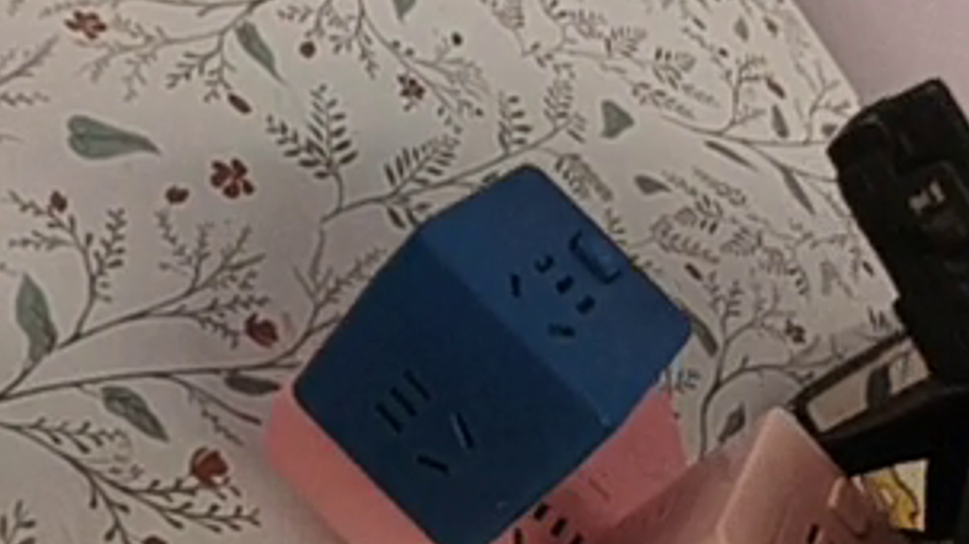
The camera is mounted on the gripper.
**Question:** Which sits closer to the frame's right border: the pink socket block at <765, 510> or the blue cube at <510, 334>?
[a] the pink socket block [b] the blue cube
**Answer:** [a]

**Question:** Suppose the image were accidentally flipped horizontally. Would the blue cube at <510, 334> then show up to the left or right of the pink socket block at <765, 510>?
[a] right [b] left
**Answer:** [a]

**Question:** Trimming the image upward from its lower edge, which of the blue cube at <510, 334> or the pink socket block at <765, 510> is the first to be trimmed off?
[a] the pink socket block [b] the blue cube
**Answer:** [a]

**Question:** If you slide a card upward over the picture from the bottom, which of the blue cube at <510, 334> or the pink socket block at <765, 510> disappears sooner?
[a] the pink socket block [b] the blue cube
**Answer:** [a]

